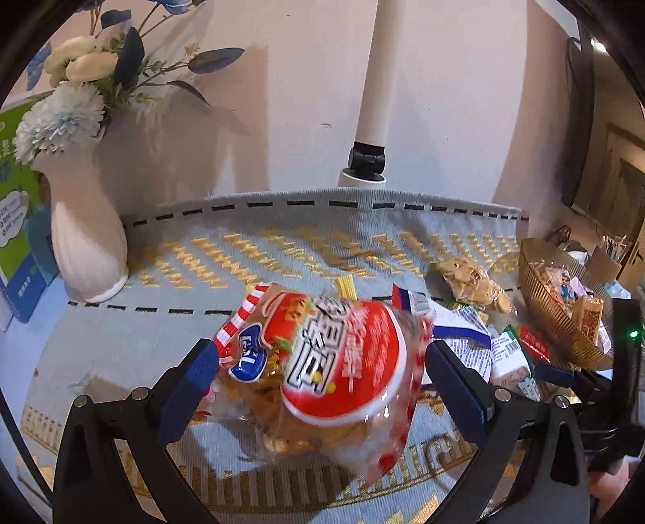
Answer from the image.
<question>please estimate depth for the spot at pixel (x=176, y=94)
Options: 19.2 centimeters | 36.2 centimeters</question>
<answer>19.2 centimeters</answer>
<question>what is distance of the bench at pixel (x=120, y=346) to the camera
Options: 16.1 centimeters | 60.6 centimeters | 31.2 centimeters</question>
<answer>16.1 centimeters</answer>
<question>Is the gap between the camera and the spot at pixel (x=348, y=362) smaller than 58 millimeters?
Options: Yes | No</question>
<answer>No</answer>
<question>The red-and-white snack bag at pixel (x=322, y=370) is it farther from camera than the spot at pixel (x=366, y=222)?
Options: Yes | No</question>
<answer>No</answer>
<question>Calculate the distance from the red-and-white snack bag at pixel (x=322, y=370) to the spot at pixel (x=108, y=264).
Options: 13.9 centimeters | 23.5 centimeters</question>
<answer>23.5 centimeters</answer>
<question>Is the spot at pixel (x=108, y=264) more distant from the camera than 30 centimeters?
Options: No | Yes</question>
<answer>No</answer>
